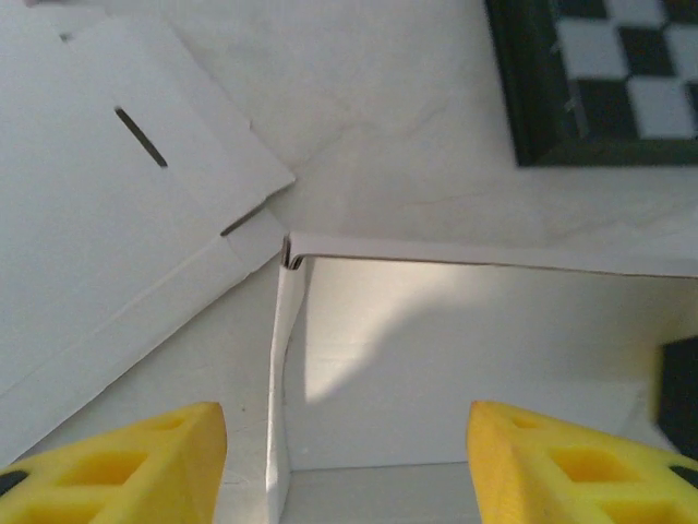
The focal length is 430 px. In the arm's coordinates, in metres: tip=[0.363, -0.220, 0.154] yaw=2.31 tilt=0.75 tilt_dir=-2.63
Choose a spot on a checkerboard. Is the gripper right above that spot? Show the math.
Checkerboard: at (600, 73)
Spot straight below the gripper: (290, 402)
Offset right in the image ≈ 0.177 m
Offset up in the image ≈ 0.189 m
Image right, in the arm's axes = (cos(yaw), sin(yaw)) = (cos(2.31), sin(2.31)) = (-0.674, 0.739)
Image up, in the arm's axes = (-sin(yaw), cos(yaw)) = (-0.739, -0.674)
Move = offset right × image right + offset up × image up = 0.177 × (-0.674, 0.739) + 0.189 × (-0.739, -0.674) = (-0.259, 0.003) m
Target = tip + move = (0.363, -0.220) + (-0.259, 0.003) = (0.104, -0.217) m
Length of the move = √((-0.259)² + 0.003²) = 0.259 m
Lined up (within 0.02 m)? 0.259 ≥ 0.02, so no
